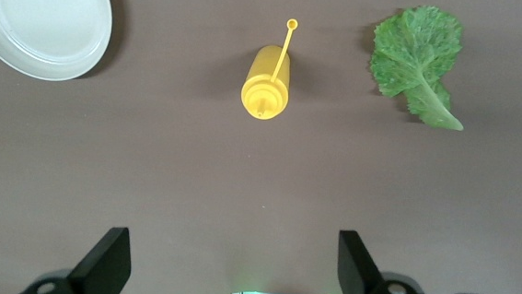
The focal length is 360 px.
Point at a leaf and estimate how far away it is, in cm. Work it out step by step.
Pixel: (417, 49)
Endpoints: (416, 7), (417, 114)
Size in pixels = sqrt((417 - 416)**2 + (114 - 7)**2) = 107 px
Actual size ~ 13.9 cm
Distance from the camera = focal length * actual size / size in pixels = 360 * 13.9 / 107 = 46.8 cm
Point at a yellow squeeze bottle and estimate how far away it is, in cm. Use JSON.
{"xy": [265, 88], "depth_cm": 34.3}
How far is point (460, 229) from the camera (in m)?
0.569
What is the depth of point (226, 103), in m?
0.515
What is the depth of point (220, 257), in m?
0.631
